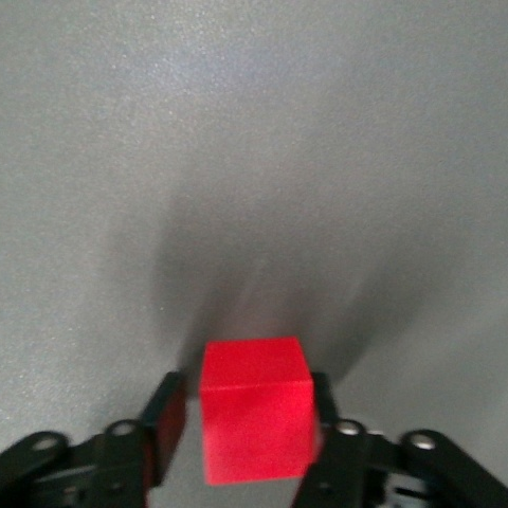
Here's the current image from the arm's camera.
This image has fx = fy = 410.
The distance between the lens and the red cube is 4.9 inches.
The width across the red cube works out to 1.4 inches.
